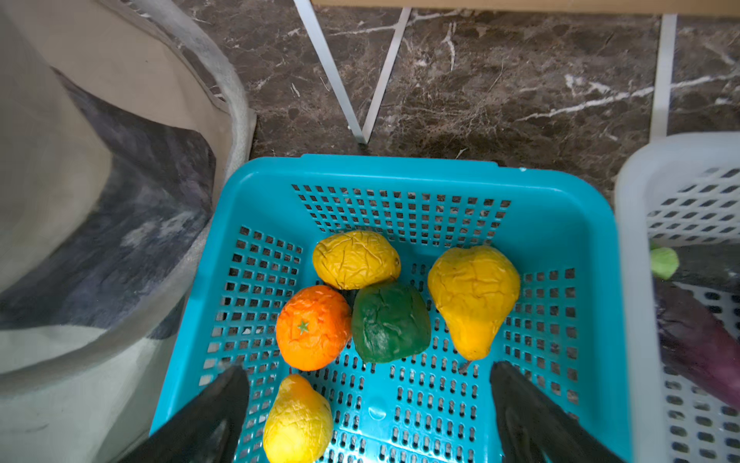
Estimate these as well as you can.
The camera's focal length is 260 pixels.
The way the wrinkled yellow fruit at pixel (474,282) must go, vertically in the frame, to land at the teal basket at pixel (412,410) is down.
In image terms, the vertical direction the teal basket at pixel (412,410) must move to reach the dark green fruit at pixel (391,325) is up.
